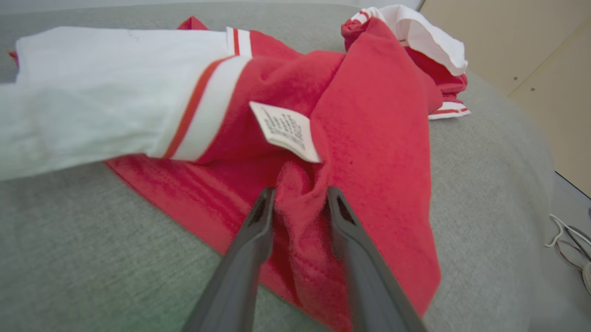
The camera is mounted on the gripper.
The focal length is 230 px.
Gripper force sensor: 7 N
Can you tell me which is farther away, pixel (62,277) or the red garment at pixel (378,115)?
red garment at pixel (378,115)
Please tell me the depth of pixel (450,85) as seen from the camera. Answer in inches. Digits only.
8.6
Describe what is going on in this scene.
A gripper is pinching a red piece of clothing with white sleeves or trim, which lies on a grey surface. A white label with small print sticks out from the fabric. Some cable is visible at the right edge, beyond the surface.
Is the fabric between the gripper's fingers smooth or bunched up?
Bunched up
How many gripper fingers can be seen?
Two
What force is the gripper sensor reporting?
7 N
